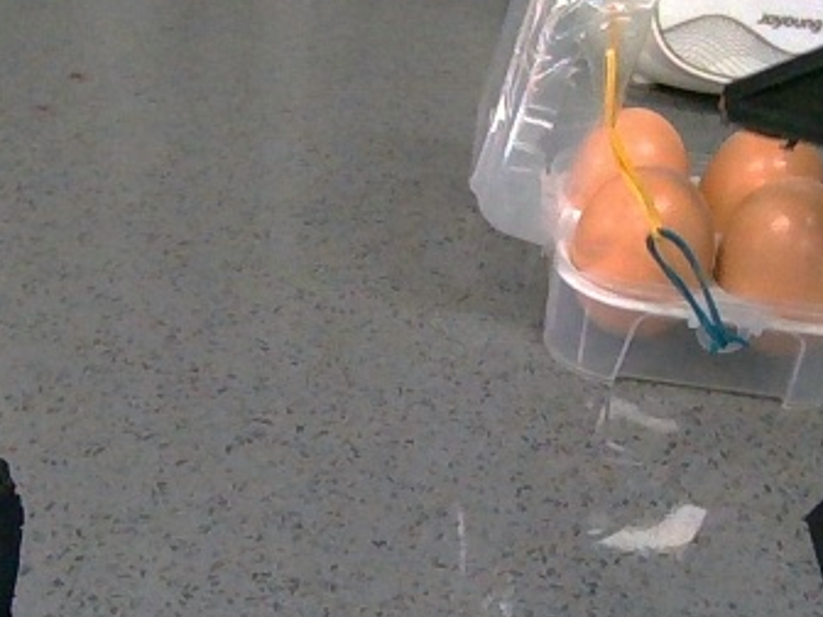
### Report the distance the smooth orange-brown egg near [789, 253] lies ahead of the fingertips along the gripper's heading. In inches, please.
6.8 in

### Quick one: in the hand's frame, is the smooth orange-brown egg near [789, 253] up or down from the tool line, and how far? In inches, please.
down 2.4 in

